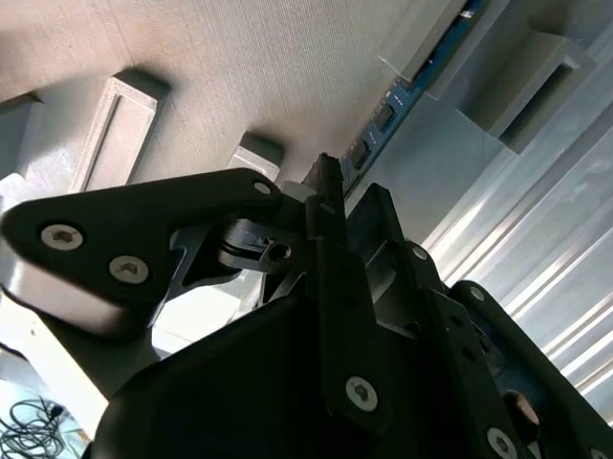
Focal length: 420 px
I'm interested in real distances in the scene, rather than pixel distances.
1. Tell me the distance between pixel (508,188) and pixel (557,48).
2.6 in
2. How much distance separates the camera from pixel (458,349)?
3.4 in
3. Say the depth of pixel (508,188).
6.9 in
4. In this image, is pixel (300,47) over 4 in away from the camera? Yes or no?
Yes
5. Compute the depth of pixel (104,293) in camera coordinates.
2.7 in
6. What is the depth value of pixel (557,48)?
4.7 in
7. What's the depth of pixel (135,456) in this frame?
2.0 in
